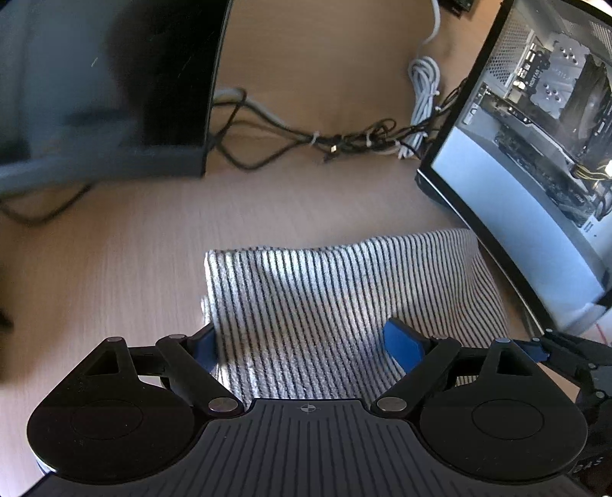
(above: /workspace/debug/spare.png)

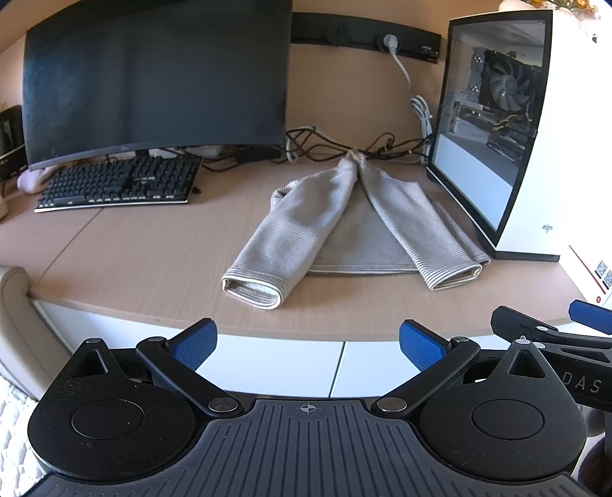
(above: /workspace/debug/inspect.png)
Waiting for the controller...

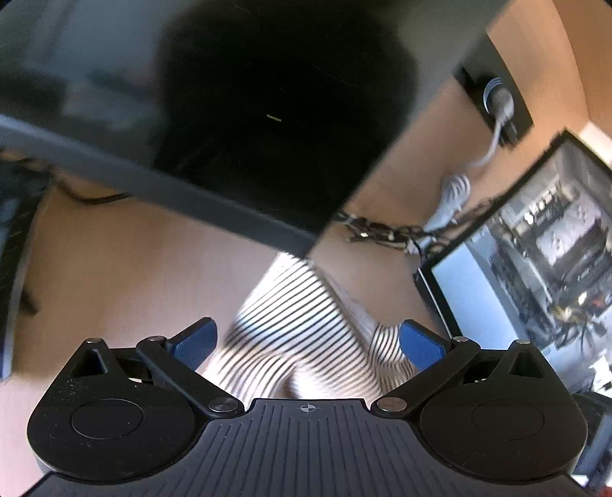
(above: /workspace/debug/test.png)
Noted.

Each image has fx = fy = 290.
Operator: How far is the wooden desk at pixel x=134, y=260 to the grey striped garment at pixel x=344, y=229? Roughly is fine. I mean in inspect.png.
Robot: 0.31 m
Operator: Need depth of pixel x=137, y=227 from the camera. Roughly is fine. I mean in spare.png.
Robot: 0.21 m
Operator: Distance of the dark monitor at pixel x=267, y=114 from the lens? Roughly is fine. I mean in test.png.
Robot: 0.12 m
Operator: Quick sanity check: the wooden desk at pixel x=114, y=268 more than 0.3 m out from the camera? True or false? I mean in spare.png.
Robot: false
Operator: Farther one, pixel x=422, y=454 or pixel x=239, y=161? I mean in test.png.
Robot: pixel x=239, y=161
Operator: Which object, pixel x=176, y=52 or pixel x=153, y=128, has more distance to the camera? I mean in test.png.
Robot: pixel x=153, y=128
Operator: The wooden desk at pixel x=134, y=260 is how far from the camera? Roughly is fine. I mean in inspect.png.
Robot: 0.35 m
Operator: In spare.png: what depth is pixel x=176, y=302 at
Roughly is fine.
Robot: 0.18 m
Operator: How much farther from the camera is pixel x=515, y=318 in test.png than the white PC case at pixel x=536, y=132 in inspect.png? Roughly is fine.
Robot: 0.06 m
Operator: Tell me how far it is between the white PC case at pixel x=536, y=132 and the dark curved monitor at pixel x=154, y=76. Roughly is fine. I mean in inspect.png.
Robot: 0.64 m
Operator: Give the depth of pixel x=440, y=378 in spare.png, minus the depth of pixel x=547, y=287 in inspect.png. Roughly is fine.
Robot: -0.28 m
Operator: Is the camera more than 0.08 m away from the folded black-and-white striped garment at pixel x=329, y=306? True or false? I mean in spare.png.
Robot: true
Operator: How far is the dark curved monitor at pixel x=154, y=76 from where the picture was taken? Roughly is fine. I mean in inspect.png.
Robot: 0.41 m
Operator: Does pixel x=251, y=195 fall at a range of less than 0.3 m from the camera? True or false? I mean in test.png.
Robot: true
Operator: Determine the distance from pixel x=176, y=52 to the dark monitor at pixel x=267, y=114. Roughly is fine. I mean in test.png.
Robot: 0.05 m
